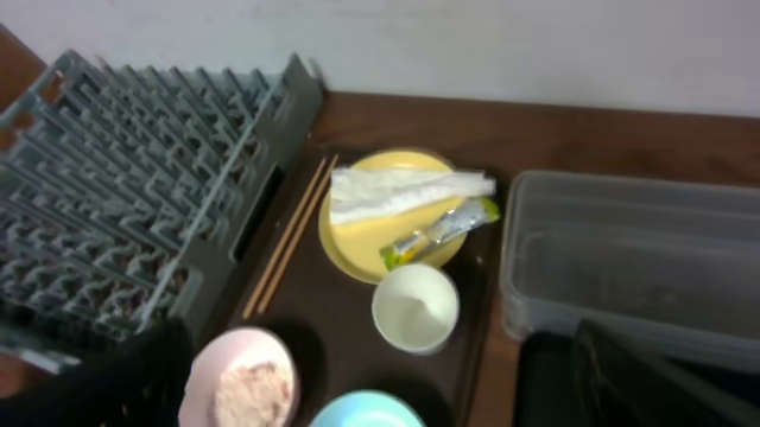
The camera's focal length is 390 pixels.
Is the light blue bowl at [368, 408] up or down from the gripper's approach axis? down
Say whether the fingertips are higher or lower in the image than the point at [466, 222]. lower
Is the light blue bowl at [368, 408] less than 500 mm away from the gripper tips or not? yes
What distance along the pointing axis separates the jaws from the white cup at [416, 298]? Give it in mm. 250 mm
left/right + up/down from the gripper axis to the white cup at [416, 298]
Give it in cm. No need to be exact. right 4 cm, down 17 cm
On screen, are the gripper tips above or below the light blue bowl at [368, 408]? above
